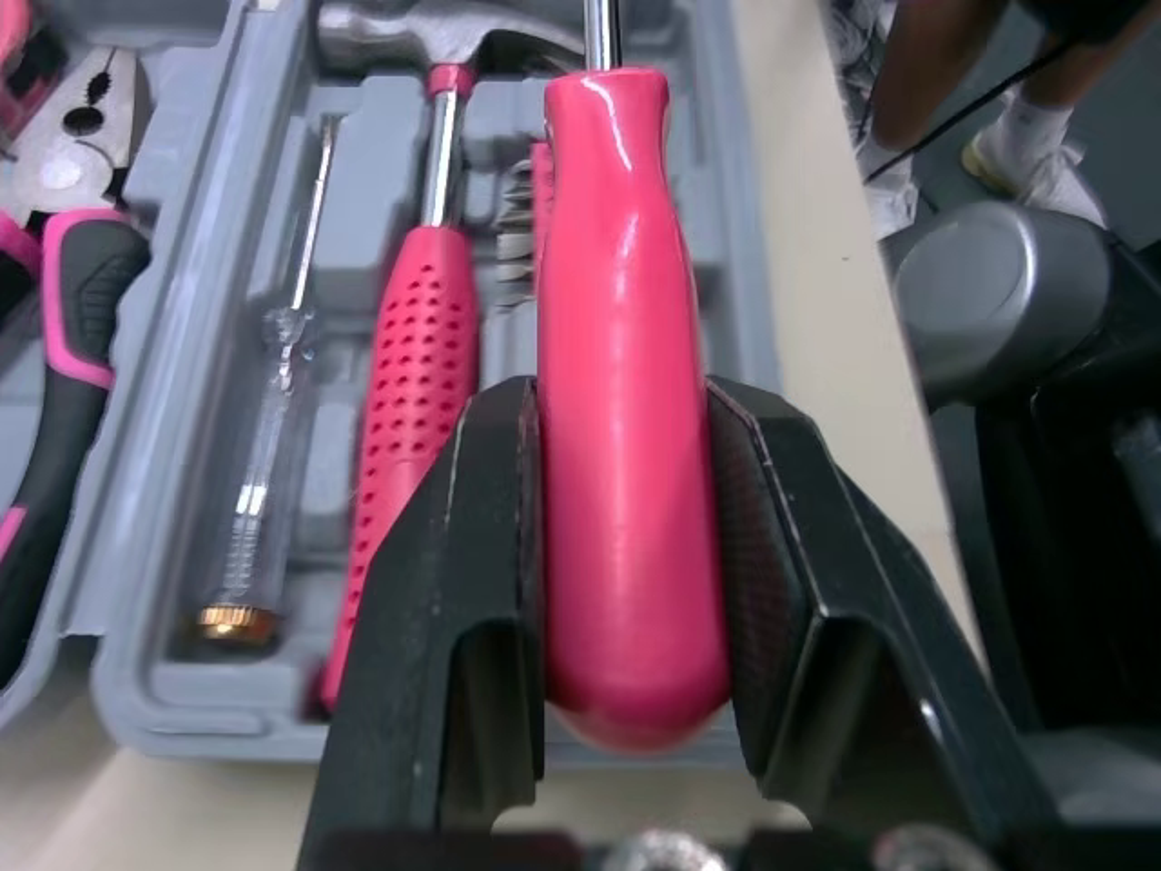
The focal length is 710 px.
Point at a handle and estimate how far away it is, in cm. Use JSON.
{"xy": [635, 630], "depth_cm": 7.2}
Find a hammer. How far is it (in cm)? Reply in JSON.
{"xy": [425, 358], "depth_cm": 13.8}
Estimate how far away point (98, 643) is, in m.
0.119
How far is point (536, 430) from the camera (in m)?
0.085
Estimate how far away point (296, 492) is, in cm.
13.8
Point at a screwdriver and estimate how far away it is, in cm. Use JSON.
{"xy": [240, 616], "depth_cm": 12.3}
